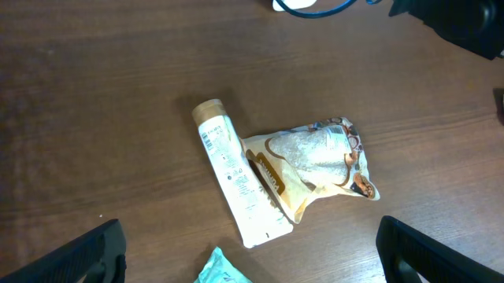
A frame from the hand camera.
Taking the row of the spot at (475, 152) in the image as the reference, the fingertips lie below it.
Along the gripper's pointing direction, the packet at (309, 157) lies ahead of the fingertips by 265 millimetres.
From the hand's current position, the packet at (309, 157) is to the right.
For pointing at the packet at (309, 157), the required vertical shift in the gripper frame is down.
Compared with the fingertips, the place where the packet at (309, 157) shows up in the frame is higher.
